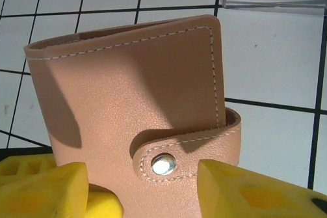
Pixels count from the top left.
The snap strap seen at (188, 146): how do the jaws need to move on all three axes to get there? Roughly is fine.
2 cm right; 1 cm up; 1 cm forward
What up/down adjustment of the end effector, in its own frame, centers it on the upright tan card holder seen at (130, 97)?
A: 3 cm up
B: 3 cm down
A
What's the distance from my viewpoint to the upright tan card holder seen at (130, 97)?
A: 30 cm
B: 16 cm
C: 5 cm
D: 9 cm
D
